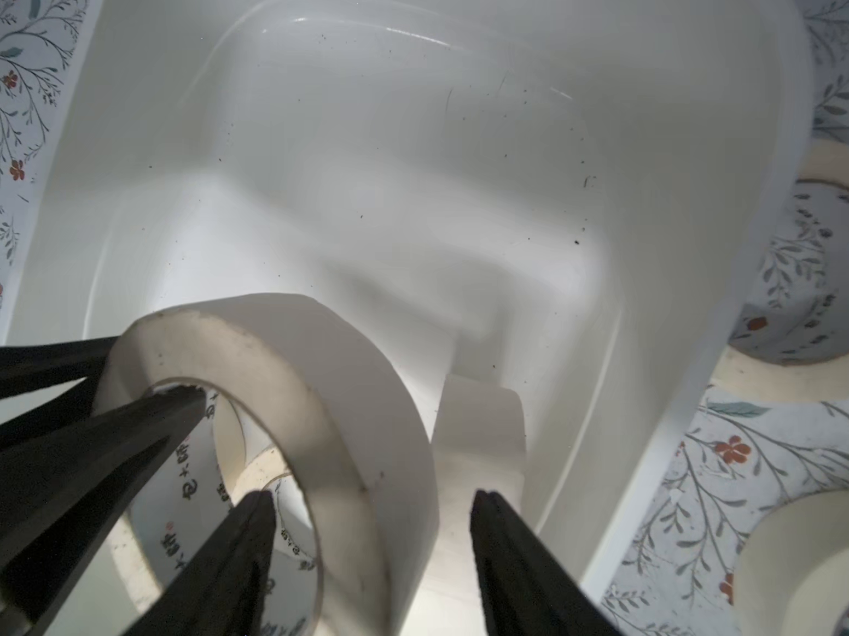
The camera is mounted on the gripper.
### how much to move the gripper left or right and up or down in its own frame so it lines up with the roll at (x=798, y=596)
The gripper should go 0.219 m right and 0.126 m down.

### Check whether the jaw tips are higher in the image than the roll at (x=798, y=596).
Yes.

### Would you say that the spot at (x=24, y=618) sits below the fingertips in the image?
Yes.

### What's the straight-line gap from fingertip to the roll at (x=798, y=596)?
Close to 0.257 m.

